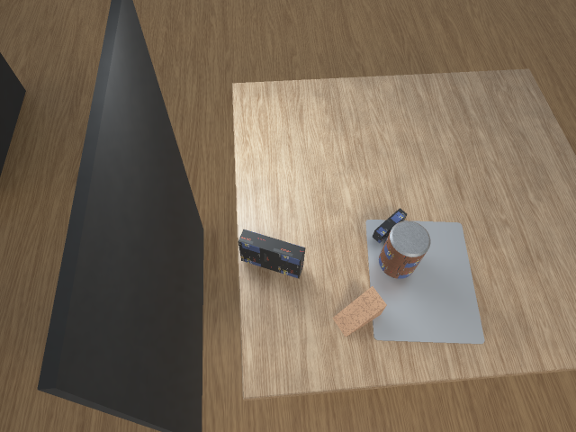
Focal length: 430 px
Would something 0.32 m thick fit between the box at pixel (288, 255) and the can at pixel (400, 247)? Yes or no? No.
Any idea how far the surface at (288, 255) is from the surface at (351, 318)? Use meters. Approximately 0.17 m.
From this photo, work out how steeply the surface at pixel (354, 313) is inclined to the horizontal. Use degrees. Approximately 34 degrees.
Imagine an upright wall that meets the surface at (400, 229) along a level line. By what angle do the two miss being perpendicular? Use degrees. Approximately 1 degree.
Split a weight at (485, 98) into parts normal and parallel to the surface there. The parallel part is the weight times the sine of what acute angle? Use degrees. Approximately 0 degrees.
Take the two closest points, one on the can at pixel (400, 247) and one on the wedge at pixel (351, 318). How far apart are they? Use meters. Approximately 0.06 m.
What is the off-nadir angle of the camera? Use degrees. Approximately 30 degrees.
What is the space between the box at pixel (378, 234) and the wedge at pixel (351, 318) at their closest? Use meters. Approximately 0.12 m.
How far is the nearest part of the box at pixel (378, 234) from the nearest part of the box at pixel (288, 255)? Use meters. Approximately 0.16 m.
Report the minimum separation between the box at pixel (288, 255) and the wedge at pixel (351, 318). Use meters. Approximately 0.10 m.
